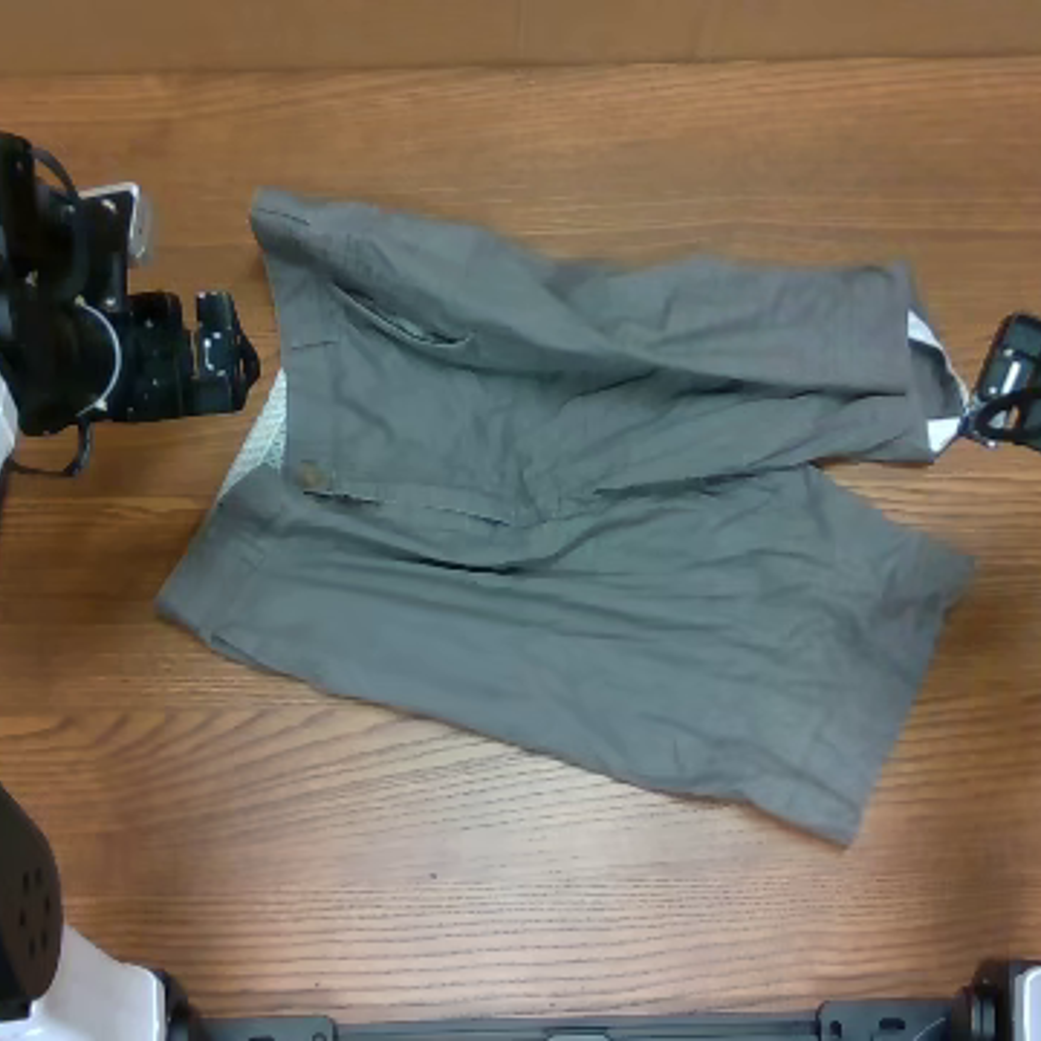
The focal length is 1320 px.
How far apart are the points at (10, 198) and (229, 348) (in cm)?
14.2
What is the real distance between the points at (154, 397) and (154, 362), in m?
0.02
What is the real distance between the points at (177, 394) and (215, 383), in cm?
2.4
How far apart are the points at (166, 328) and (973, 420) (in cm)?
42.7
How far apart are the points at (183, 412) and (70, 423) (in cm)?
6.6
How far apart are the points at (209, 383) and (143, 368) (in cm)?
3.6
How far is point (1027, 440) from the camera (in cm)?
64.9
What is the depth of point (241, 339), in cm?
77.3
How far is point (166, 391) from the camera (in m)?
0.71
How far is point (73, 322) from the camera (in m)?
0.67
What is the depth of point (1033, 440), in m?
0.65
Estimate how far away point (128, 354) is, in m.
0.71
